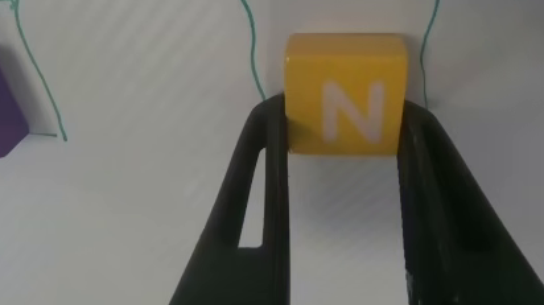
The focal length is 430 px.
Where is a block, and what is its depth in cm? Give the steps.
Position in the image: (343, 67)
Edge pixels: (284, 93), (404, 95)
Size in pixels = √((404 - 284)² + (95 - 93)²) = 120 px
Real size ≈ 3.1 cm
Distance from the camera = focal length · real size / size in pixels = 430 · 3.1 / 120 = 11.1 cm
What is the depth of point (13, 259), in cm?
16.2
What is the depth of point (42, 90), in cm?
12.3
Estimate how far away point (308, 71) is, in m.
0.108
